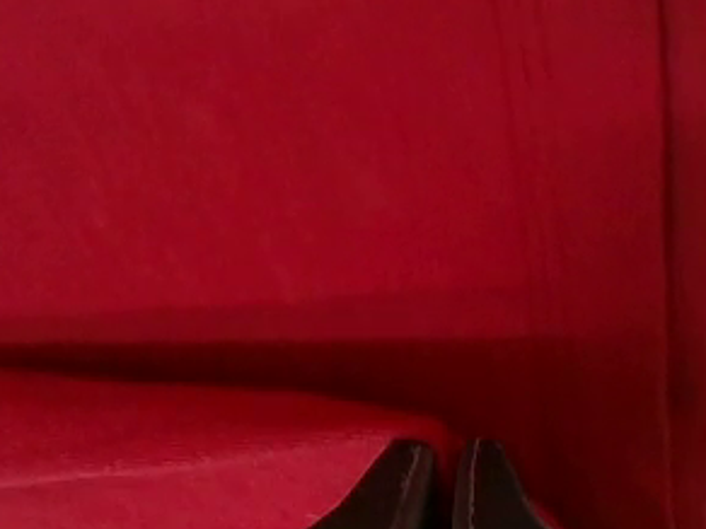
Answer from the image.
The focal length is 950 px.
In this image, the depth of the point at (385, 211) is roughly 16.2cm.
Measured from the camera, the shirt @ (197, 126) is 17.0cm away.
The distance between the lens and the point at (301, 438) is 18.5cm.
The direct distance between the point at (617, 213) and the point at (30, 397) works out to 13.6cm.
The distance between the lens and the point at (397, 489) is 11.5cm.
